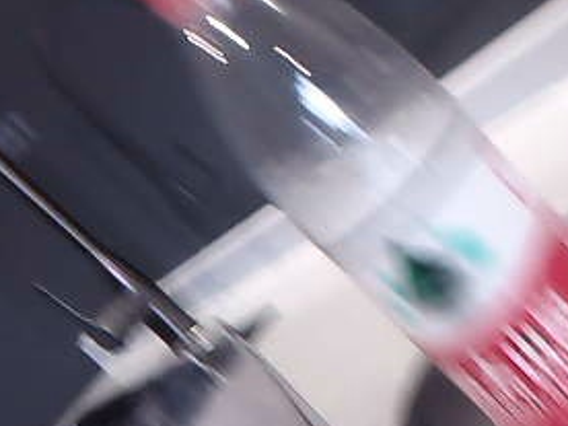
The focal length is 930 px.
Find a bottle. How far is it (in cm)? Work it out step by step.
Position in the image: (342, 126)
Endpoints: (345, 268), (479, 132)
Size in the image = √((479 − 345)² + (268 − 132)²) = 191 px
Actual size ≈ 5.6 cm
Distance from the camera = focal length × actual size / size in the image = 930 × 5.6 / 191 = 27.3 cm
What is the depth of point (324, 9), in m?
0.26
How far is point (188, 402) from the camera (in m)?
0.43
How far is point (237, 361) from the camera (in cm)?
44.8
